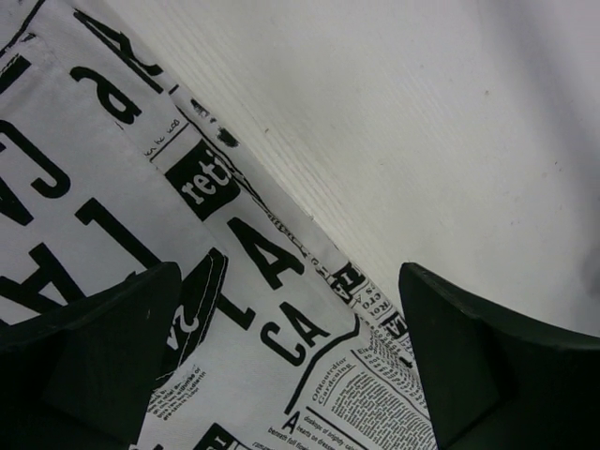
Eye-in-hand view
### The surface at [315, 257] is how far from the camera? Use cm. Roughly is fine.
24

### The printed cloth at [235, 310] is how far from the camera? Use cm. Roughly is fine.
21

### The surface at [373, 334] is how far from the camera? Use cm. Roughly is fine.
25

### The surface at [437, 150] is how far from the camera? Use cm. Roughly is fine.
25

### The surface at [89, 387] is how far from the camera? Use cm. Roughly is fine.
9

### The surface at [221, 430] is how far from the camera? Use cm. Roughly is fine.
21

